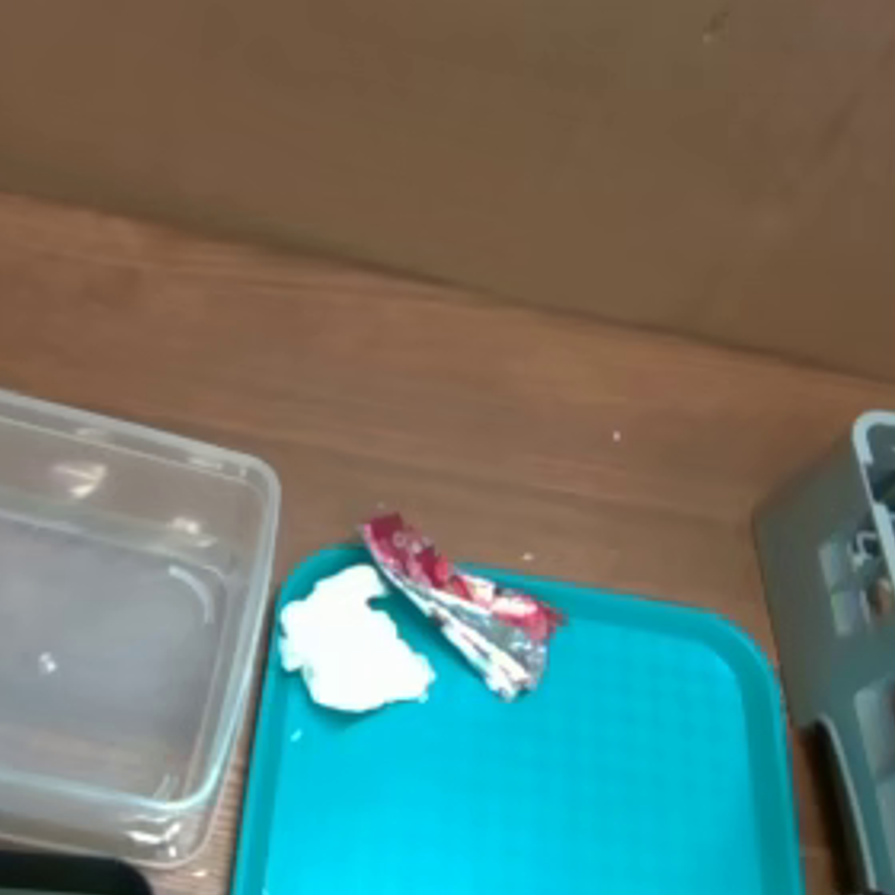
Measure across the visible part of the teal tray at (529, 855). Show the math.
Actual size ≈ 30.9 cm
Endpoints: (238, 855), (797, 855)
Size in the image = 797 - 238 = 559 px
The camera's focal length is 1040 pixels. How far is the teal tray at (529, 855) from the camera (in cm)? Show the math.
Distance from the camera = focal length * actual size / size in the image = 1040 * 30.9 / 559 = 57.5 cm
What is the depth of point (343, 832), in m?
0.54
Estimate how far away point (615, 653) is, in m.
0.62
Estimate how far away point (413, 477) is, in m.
0.66
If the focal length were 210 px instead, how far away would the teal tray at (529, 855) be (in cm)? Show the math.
Distance from the camera = focal length * actual size / size in the image = 210 * 30.9 / 559 = 11.6 cm
